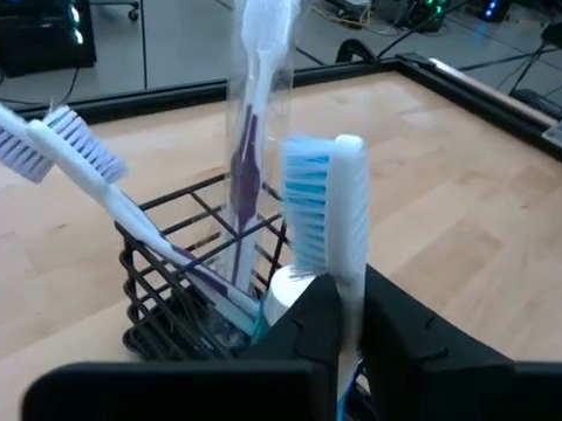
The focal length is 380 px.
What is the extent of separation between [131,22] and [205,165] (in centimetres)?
307.5

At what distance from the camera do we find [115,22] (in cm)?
286.2

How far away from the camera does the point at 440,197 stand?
0.410 metres

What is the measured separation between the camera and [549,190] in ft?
1.535

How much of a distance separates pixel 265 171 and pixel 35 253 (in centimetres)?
18.1

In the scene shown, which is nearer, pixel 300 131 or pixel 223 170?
pixel 223 170

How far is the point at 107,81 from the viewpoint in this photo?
2.202 metres

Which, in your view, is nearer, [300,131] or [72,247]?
[72,247]

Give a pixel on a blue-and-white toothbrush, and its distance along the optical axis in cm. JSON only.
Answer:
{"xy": [329, 216], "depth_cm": 8.6}

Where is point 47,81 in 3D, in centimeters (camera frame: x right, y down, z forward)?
(-123.3, -68.5, 209.0)

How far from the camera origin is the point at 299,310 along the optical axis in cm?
7.7

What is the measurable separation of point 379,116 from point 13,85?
215.0 centimetres

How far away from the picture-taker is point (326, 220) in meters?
0.087

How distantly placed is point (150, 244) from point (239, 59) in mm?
93

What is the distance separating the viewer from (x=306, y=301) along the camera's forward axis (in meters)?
0.081

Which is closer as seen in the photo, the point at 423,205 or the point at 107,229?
the point at 107,229

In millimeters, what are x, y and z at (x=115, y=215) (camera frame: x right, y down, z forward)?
(-63, 2, 149)

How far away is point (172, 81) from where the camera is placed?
2.346 meters
